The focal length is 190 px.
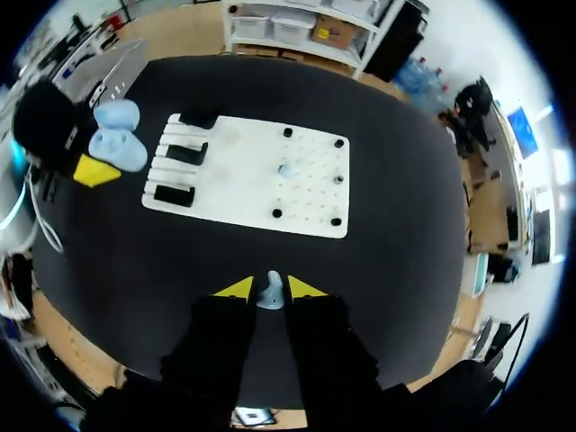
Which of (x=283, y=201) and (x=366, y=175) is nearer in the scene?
(x=283, y=201)

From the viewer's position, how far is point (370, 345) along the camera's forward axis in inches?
9.05

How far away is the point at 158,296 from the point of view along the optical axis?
0.217m

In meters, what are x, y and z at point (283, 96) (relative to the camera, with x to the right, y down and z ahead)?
(0.012, -0.196, 0.287)

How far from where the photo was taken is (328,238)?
0.253 metres

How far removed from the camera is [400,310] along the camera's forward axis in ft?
0.798

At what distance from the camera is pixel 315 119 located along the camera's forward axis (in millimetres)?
284

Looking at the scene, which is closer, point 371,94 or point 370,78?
point 371,94

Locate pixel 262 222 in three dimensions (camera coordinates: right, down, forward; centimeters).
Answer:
(-1.9, 1.6, 24.3)

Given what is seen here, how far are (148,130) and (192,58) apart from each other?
0.671ft

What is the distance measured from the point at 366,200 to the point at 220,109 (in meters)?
0.275

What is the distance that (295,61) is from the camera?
1.229m

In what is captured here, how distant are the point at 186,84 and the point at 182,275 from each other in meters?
0.339

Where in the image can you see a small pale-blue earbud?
(269,294)

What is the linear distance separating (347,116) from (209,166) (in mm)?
247

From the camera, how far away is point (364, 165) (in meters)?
0.278

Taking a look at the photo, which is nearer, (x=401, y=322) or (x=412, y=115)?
(x=401, y=322)

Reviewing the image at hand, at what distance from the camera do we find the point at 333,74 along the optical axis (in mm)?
313
